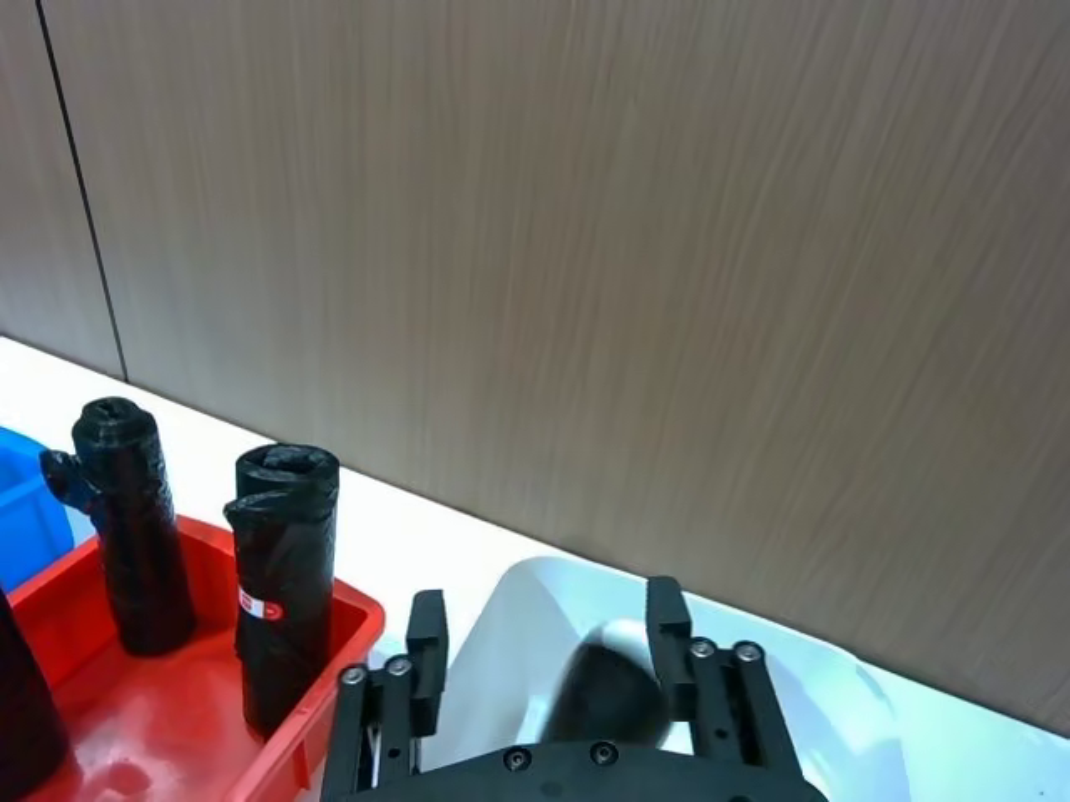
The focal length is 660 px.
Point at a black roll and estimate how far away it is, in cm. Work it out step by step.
Pixel: (280, 517)
Edge pixels: (242, 588), (332, 593)
Size in the image = √((332 - 242)² + (593 - 588)²) = 90 px
Actual size ≈ 4.3 cm
Depth = focal length × actual size / size in the image = 660 × 4.3 / 90 = 31.5 cm
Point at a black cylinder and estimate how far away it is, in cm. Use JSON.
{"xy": [30, 727], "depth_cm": 31.0}
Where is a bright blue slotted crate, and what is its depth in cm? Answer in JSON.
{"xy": [35, 527], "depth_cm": 41.4}
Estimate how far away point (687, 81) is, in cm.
32.9
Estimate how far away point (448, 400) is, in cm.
49.6
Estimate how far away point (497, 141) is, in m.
0.38
